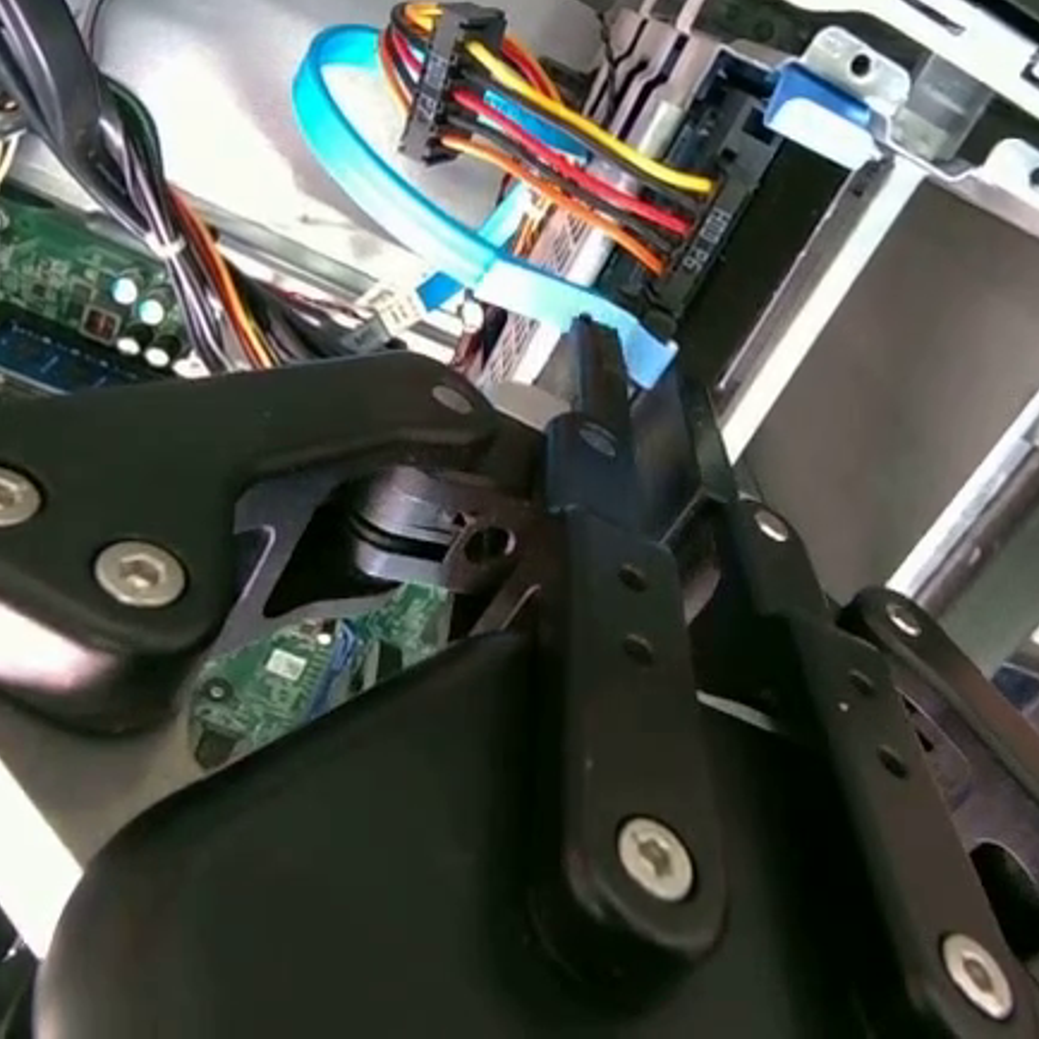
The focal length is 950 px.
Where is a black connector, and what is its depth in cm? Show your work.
Location: (460, 22)
Opposite edges: (431, 163), (476, 7)
Apparent size = sqrt((476 - 431)**2 + (163 - 7)**2) = 162 px
Physical size ~ 2.6 cm
Distance = focal length * physical size / apparent size = 950 * 2.6 / 162 = 15.2 cm
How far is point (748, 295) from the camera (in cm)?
16.5
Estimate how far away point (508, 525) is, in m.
0.114
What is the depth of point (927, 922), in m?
0.068
